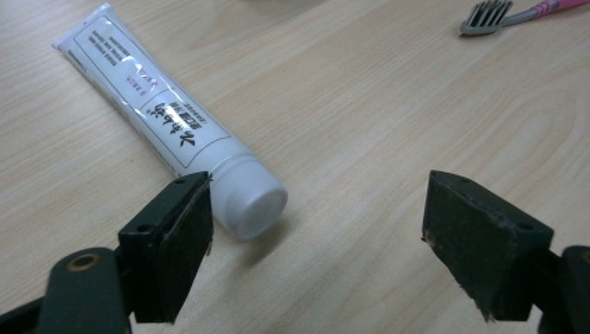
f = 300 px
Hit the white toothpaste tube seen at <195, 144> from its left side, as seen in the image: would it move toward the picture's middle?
yes
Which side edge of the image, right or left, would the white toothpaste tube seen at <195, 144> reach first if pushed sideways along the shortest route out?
left
